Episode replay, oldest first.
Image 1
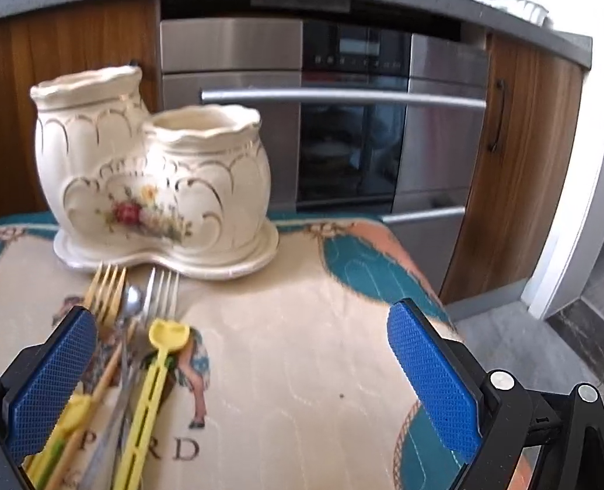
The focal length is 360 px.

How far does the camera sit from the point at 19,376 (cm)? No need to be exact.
6cm
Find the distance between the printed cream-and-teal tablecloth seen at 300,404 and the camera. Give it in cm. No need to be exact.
18cm
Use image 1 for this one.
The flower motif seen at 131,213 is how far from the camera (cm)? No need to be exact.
22cm
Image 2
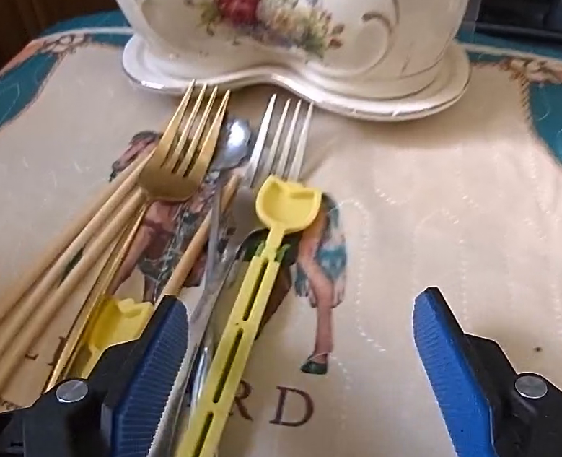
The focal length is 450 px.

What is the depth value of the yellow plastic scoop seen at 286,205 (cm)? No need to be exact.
18cm
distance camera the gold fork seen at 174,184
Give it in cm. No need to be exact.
19cm
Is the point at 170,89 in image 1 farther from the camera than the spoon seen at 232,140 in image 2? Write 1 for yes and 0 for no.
1
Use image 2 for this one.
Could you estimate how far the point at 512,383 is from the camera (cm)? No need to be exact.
7cm
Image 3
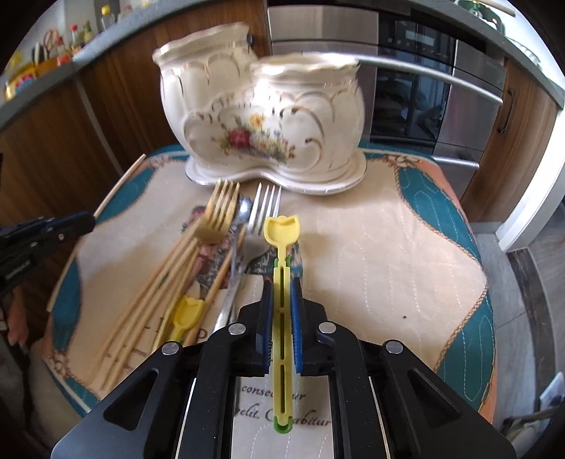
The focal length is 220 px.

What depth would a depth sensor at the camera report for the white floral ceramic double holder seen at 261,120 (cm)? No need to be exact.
14cm
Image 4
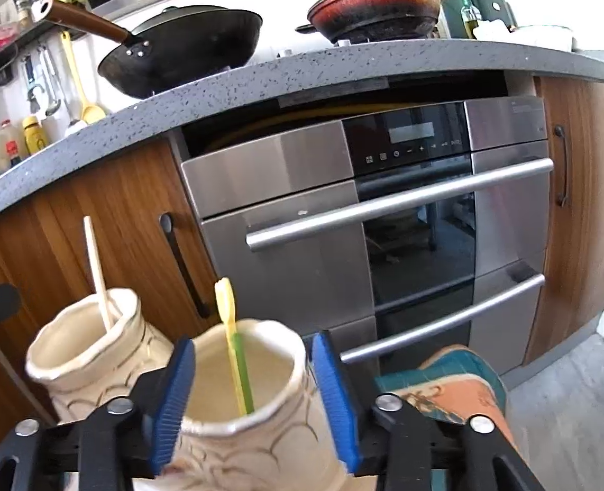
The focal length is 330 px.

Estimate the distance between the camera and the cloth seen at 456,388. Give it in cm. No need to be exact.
23cm
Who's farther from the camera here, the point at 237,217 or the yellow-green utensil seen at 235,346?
the point at 237,217
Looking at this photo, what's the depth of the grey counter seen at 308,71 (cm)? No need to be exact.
32cm
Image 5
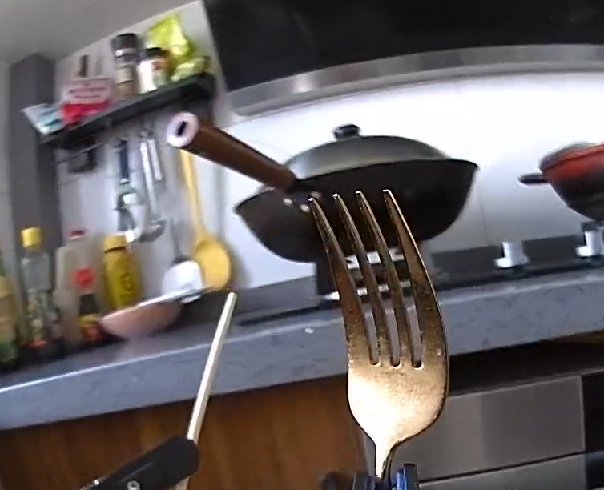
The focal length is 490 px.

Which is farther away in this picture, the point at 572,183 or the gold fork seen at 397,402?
the point at 572,183
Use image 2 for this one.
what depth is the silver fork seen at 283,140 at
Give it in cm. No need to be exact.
20cm
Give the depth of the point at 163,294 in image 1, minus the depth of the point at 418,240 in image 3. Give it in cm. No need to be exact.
9cm
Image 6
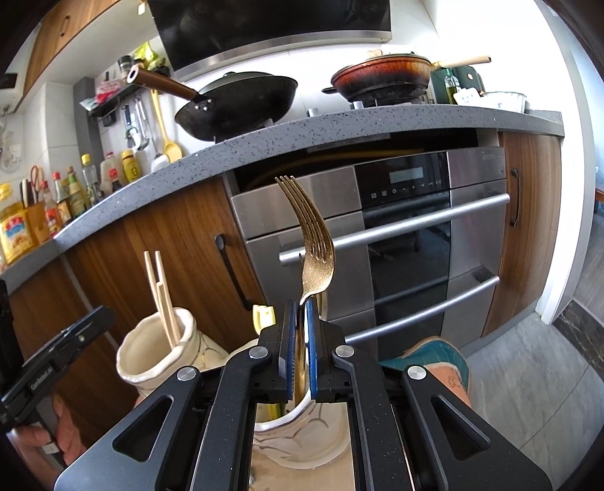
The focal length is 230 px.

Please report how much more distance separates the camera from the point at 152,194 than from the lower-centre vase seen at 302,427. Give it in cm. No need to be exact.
18cm
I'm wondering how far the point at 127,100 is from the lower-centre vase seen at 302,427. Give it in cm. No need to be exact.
115cm
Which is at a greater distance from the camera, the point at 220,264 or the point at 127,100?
the point at 127,100
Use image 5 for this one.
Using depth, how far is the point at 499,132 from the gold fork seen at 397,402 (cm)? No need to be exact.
92cm
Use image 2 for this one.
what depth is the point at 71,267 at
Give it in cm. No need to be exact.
17cm
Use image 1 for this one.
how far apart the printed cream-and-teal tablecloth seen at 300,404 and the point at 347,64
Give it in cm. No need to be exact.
48cm
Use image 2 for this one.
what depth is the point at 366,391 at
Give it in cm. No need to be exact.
13cm
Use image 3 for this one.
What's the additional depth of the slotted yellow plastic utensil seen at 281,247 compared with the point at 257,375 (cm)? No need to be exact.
8cm
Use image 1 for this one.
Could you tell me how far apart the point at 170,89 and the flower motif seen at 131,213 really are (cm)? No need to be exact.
29cm
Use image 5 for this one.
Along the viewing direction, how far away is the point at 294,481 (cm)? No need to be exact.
41cm
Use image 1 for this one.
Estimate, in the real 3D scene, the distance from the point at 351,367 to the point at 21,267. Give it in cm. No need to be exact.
27cm
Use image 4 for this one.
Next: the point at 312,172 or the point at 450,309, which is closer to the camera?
the point at 312,172
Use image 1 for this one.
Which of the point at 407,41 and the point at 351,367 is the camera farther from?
the point at 407,41
